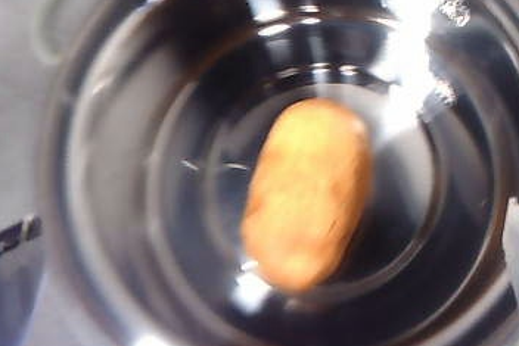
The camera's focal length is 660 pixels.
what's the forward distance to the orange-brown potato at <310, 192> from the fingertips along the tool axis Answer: 15.5 cm
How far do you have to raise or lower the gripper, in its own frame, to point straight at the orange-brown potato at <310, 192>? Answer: down: 7.5 cm
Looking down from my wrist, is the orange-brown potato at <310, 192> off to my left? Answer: nope
